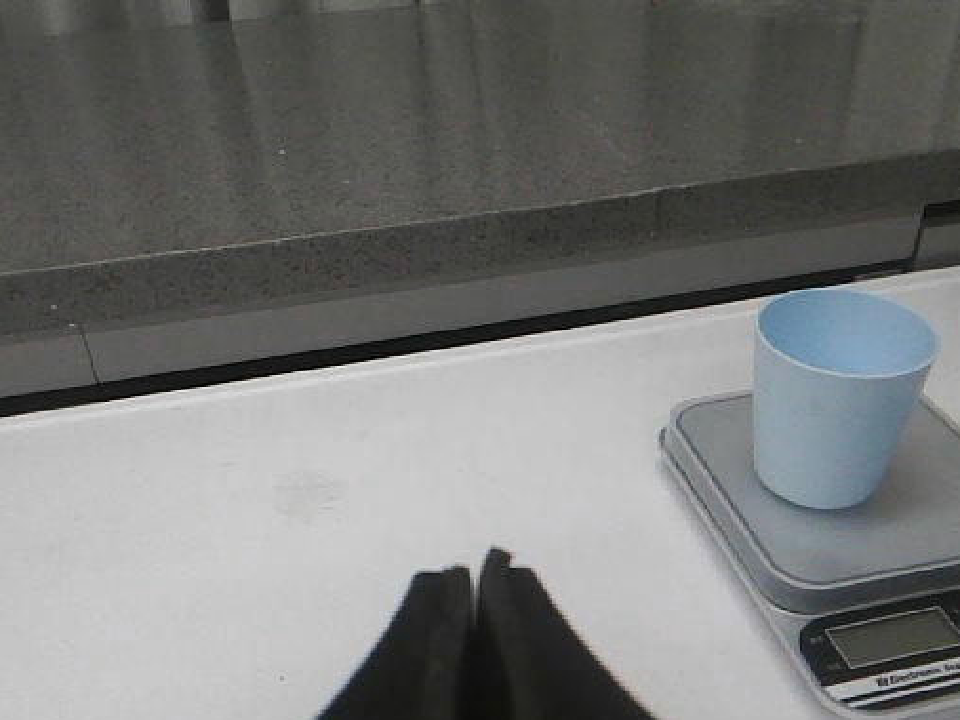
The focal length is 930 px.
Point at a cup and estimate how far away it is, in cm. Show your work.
Location: (844, 357)
Opposite edges: (792, 502), (861, 294)
Apparent span = √((861 - 792)² + (502 - 294)²) = 219 px
Physical span ≈ 10.2 cm
Depth = focal length × physical span / apparent span = 930 × 10.2 / 219 = 43.3 cm
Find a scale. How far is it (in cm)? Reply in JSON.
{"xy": [924, 599], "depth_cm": 41.6}
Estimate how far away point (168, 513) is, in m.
0.514
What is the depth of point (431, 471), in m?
0.536
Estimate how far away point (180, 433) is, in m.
0.575
